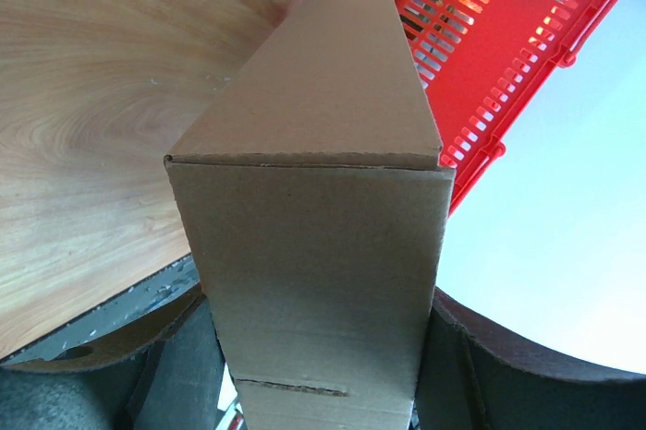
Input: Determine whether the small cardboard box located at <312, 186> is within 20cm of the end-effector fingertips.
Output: Yes
